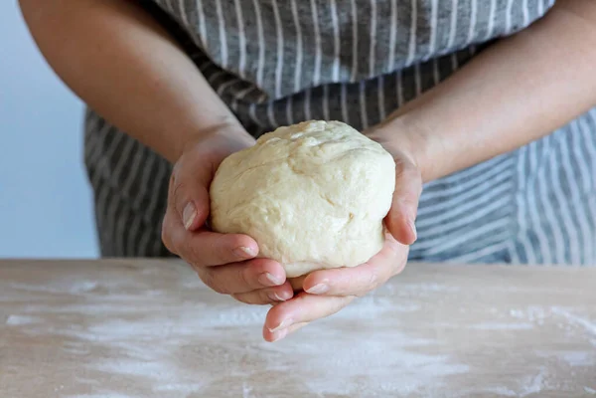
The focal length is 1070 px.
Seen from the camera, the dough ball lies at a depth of 82.8cm.
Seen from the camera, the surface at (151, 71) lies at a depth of 99.4cm.
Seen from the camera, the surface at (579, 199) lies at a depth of 114.6cm.
